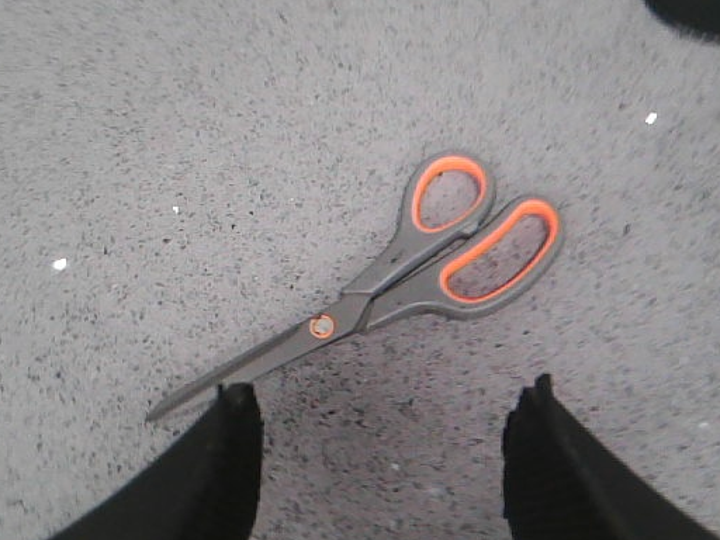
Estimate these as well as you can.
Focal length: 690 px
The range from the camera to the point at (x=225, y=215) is 0.33 m.
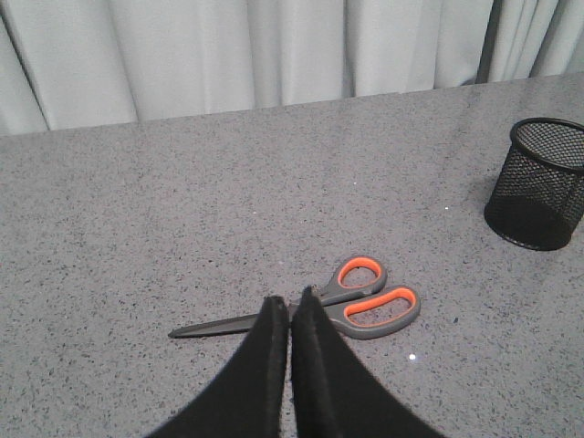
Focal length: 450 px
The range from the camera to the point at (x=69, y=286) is 0.38 m.
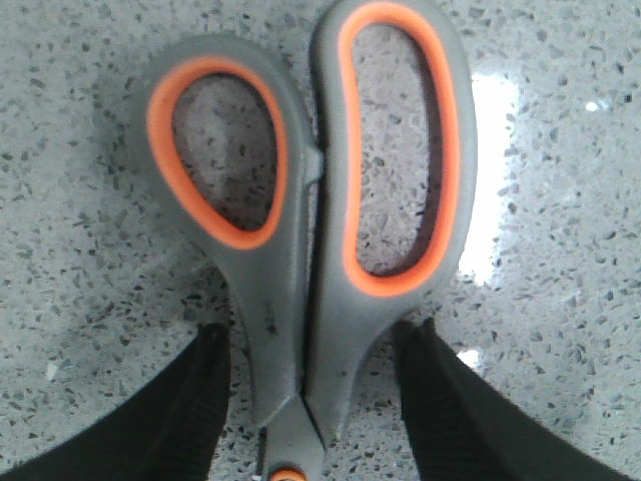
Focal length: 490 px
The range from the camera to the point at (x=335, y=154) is 0.11 m.
